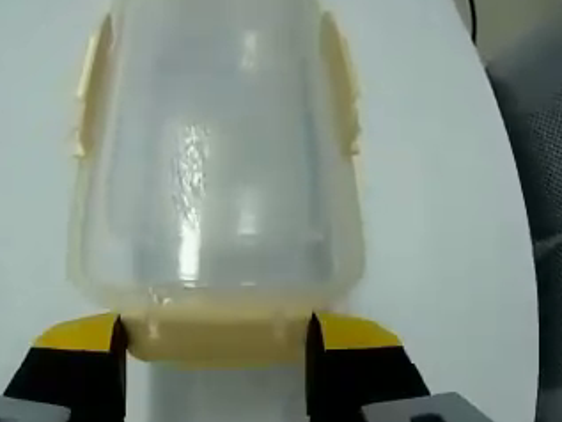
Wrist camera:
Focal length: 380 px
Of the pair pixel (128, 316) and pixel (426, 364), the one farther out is pixel (426, 364).
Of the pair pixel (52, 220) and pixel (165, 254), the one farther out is pixel (52, 220).
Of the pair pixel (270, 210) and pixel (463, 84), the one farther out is pixel (463, 84).
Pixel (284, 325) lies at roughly 4.6 inches from the camera.
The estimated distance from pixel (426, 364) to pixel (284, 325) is 5.1 inches.
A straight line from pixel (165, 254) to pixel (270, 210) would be 2.1 inches long.
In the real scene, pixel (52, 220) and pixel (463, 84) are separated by 12.3 inches, point to point.
